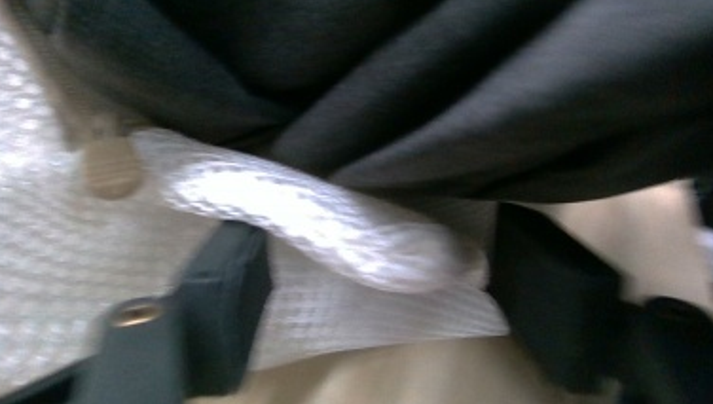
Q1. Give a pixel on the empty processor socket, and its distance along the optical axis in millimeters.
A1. no empty processor socket in this image

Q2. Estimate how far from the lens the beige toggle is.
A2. 109 mm

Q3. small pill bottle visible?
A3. no

